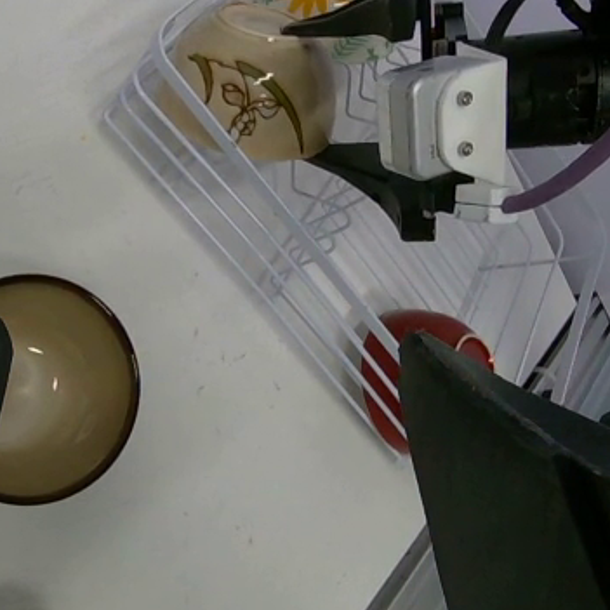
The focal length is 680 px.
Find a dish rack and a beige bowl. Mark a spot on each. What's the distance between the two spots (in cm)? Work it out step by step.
Dish rack: at (298, 273), depth ≈ 54.0 cm
Beige bowl: at (70, 404), depth ≈ 38.4 cm
Offset in the image plane ≈ 16.1 cm
Depth offset = 54.0 - 38.4 = 15.6 cm
Straight-line distance = √(offset in the image plane² + depth offset²) = √(16.1² + 15.6²) = 22.4 cm
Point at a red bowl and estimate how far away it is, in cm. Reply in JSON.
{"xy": [402, 318], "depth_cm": 53.2}
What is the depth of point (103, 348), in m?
0.374
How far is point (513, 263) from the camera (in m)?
0.740
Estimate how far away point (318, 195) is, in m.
0.574
